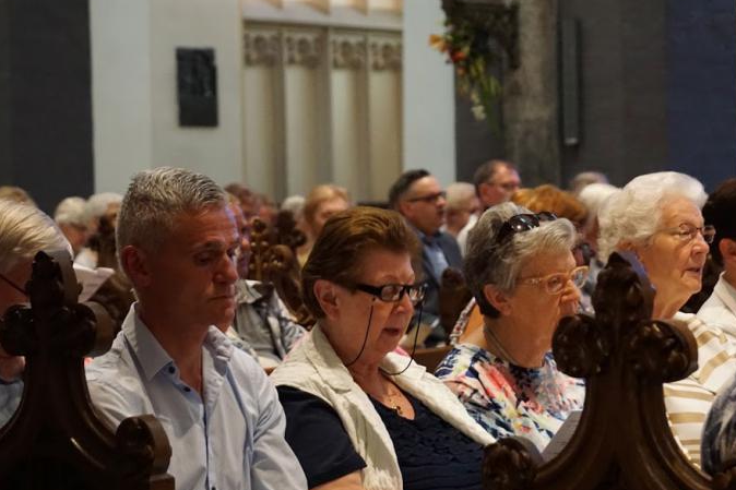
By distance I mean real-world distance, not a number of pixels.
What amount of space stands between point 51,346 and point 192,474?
32.7 inches

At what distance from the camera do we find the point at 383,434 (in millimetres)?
5419

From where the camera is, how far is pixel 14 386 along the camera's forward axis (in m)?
5.50

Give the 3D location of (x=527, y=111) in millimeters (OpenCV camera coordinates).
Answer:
(1183, -985, 17180)

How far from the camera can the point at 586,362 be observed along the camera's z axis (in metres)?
3.55

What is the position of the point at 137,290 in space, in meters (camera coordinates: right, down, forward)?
(-0.50, 0.10, 5.04)

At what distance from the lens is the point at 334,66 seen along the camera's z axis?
29.2 metres

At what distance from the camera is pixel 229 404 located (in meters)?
5.03

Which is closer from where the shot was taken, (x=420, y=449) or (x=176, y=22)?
(x=420, y=449)

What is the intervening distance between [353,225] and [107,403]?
1175 millimetres

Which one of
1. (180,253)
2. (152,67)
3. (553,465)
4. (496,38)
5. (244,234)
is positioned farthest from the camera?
(152,67)

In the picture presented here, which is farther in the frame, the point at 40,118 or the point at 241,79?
the point at 241,79

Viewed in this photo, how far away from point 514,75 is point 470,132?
1673 millimetres

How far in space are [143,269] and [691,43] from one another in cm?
1208

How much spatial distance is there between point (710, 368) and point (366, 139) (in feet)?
77.2

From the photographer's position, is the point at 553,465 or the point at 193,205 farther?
the point at 193,205

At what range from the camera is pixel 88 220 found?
1676 centimetres

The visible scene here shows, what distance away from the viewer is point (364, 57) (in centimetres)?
2959

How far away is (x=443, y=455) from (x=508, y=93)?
38.3 feet

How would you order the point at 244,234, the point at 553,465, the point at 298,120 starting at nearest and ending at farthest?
the point at 553,465 → the point at 244,234 → the point at 298,120

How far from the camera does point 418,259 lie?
6.00 m

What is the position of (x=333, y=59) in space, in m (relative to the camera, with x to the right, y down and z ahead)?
(-0.43, -2.33, 29.19)

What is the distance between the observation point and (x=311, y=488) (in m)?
5.27
